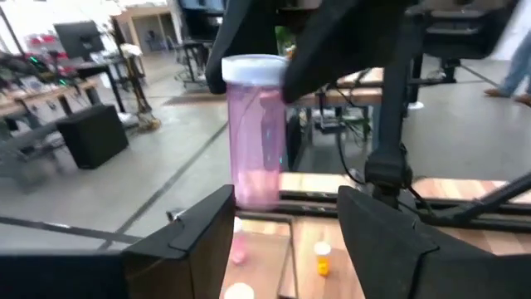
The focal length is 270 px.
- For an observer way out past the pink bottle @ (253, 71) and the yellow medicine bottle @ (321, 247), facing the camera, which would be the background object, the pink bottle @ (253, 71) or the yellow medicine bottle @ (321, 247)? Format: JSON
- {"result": "the pink bottle"}
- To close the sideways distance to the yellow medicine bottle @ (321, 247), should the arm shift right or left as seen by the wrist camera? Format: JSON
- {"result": "right"}
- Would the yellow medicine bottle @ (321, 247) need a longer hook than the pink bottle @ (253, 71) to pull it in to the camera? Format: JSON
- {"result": "yes"}
